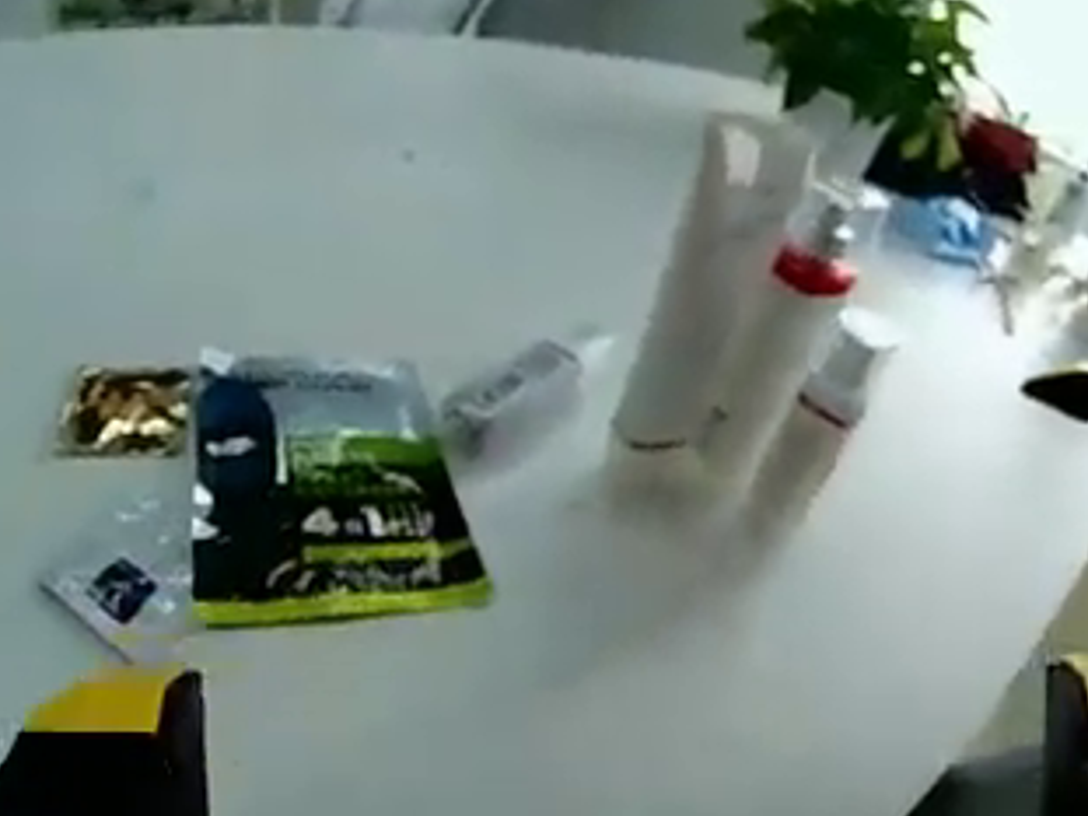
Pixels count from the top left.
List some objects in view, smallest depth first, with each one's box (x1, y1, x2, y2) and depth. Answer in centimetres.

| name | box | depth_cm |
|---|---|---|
| small white packet | [42, 494, 192, 665] | 22.8 |
| gold foil packet | [59, 368, 196, 455] | 29.2 |
| green and black packet | [192, 354, 493, 627] | 29.8 |
| small white bottle | [745, 312, 899, 518] | 31.3 |
| white and red bottle | [700, 186, 857, 480] | 32.6 |
| small white bottle | [437, 326, 612, 462] | 34.4 |

